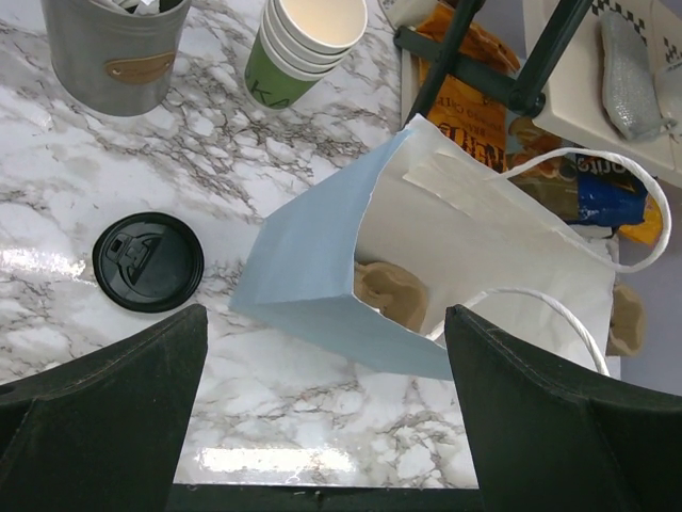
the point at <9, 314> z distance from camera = 34.9 cm
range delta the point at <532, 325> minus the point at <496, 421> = 25.7 cm
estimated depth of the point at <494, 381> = 10.1 cm
